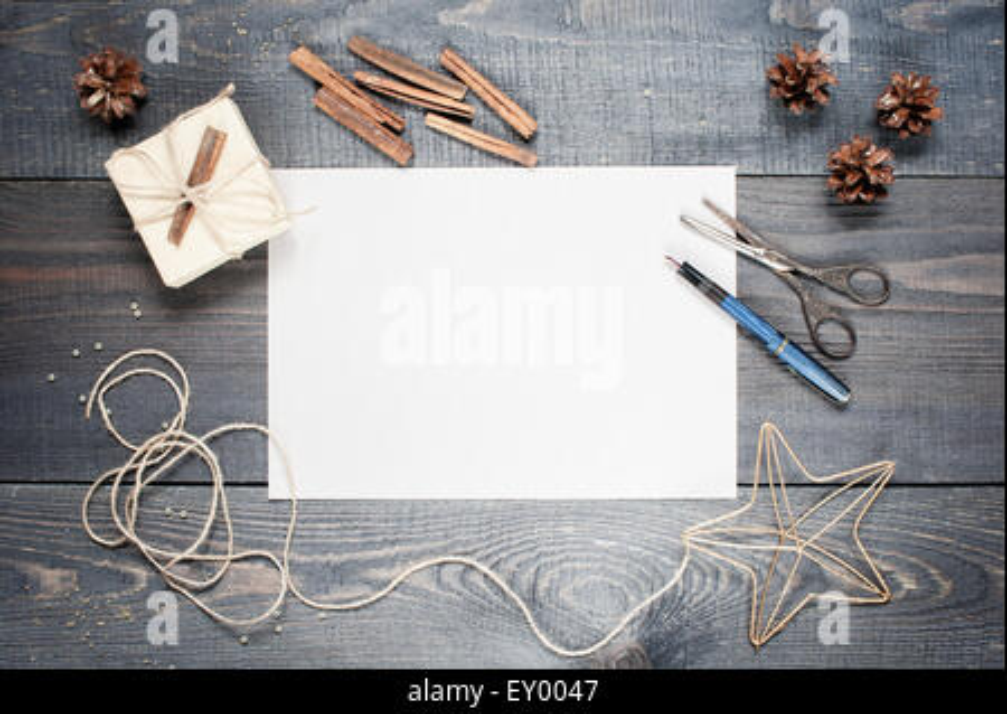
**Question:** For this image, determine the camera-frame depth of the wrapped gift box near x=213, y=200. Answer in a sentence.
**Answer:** I'd estimate 0.721 meters.

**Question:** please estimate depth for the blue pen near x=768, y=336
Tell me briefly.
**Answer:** 0.732 meters from the camera.

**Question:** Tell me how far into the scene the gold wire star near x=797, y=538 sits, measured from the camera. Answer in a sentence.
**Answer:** That's 0.744 meters.

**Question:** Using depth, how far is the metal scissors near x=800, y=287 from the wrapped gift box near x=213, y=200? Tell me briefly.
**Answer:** 0.373 meters

